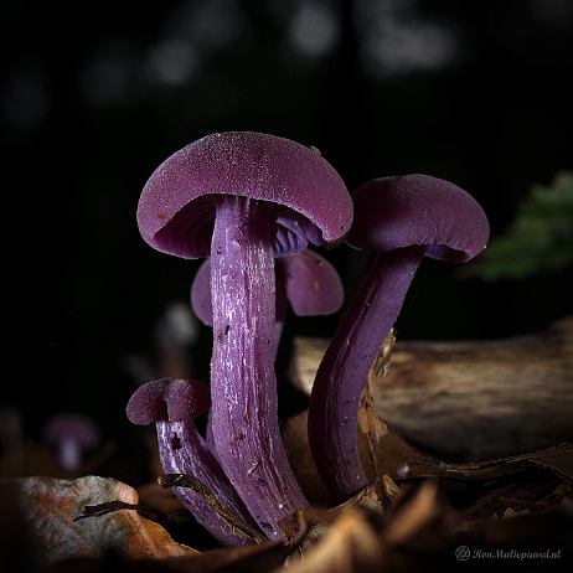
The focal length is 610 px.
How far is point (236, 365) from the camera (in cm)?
11.6
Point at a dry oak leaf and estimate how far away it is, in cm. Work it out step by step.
Pixel: (91, 532)
Endpoints: (6, 480), (197, 552)
Size in pixels = √((197 − 6)² + (552 − 480)²) = 204 px
Actual size ≈ 3.5 cm
Depth = focal length × actual size / size in pixels = 610 × 3.5 / 204 = 10.5 cm
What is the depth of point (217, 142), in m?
0.107
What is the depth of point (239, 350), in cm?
11.6
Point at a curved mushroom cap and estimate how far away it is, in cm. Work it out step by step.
Pixel: (242, 176)
Endpoints: (140, 196), (346, 191)
Size in pixels = √((346 − 140)² + (196 − 191)²) = 206 px
Actual size ≈ 3.6 cm
Depth = focal length × actual size / size in pixels = 610 × 3.6 / 206 = 10.7 cm
